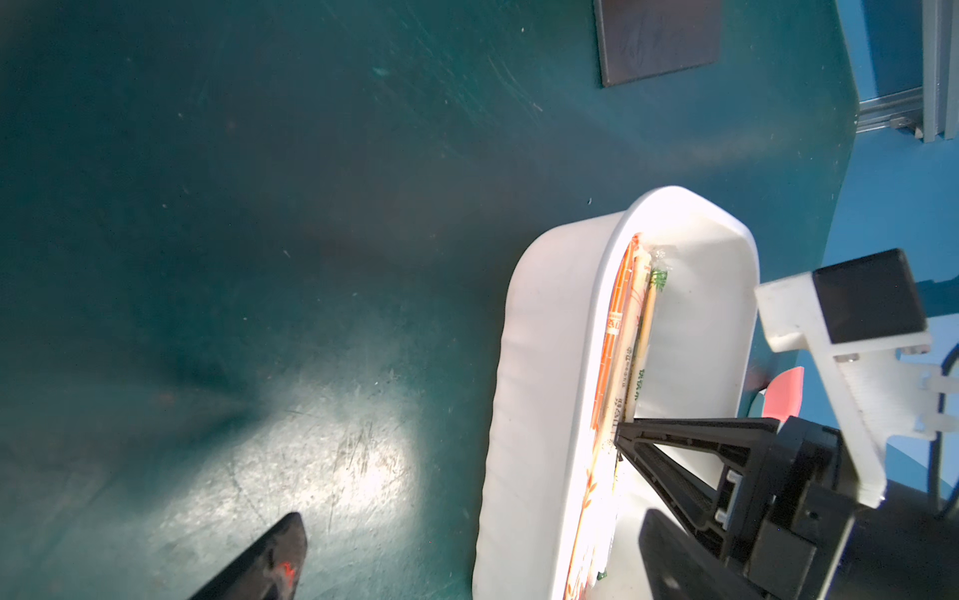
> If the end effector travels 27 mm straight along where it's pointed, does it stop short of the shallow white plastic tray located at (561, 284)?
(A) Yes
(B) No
(A) Yes
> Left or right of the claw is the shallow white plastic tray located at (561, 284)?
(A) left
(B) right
(B) right
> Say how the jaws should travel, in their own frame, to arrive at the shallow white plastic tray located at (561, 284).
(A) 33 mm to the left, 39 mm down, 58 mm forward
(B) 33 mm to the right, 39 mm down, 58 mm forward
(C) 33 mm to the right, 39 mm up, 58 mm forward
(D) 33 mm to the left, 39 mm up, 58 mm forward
(C) 33 mm to the right, 39 mm up, 58 mm forward
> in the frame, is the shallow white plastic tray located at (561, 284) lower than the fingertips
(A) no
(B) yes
(A) no
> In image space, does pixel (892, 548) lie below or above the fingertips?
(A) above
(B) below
(B) below
